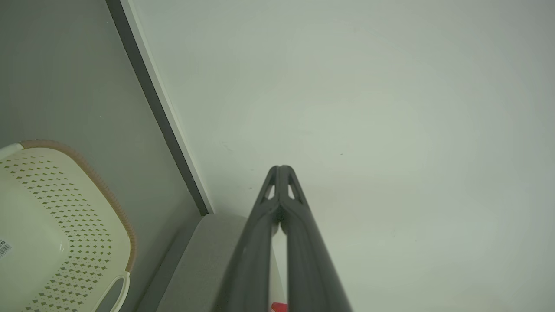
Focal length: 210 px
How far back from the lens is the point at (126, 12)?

approx. 48.6 centimeters

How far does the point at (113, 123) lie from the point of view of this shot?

approx. 53.5 centimeters

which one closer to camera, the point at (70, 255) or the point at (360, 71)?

the point at (70, 255)

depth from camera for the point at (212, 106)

approx. 60.7 centimeters

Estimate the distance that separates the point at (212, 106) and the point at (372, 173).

approx. 52.4 centimeters

